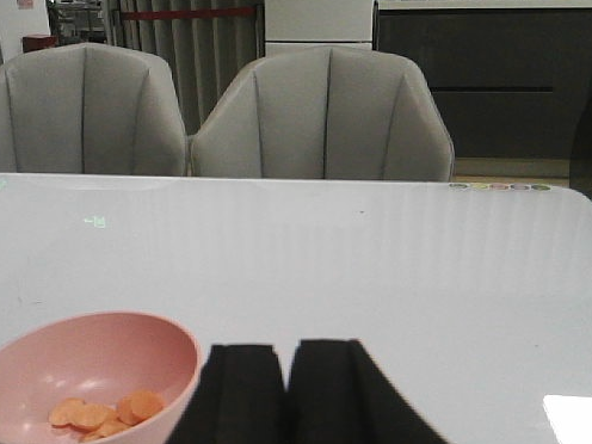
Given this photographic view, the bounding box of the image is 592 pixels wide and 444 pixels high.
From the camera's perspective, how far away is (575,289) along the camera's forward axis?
22.57 inches

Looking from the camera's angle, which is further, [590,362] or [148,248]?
[148,248]

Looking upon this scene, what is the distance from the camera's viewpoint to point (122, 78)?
46.60 inches

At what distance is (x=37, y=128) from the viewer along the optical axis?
119.9 cm

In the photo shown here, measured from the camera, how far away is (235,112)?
1.135 metres

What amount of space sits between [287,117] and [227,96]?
0.125 m

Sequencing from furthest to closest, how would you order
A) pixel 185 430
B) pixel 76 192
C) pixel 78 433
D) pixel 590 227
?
1. pixel 76 192
2. pixel 590 227
3. pixel 78 433
4. pixel 185 430

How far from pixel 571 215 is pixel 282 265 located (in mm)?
387

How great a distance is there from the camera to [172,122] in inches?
43.83

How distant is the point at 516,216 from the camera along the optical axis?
0.750 m

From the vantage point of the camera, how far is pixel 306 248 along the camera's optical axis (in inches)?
25.94

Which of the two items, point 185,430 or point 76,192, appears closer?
point 185,430

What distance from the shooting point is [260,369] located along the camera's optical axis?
0.105 meters

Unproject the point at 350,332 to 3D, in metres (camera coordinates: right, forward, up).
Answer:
(0.046, 0.497, -0.093)

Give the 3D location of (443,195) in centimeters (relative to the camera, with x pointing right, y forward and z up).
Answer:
(20.4, 82.7, 3.7)

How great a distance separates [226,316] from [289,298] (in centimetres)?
6.5

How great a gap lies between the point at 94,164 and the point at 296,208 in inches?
24.56

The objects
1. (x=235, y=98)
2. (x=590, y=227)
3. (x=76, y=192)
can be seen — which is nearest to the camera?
(x=590, y=227)

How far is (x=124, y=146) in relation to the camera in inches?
46.61

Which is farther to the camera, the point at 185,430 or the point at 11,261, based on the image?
the point at 11,261

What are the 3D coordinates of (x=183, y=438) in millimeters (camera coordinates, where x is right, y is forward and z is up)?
(-16, 83, -31)

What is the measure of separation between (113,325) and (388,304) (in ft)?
0.825

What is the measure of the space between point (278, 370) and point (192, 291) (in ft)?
1.541
